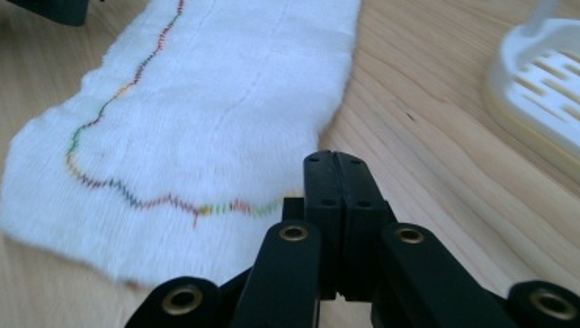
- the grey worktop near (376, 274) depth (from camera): not in this picture
- range to the cloth near (209, 113): 0.16 metres
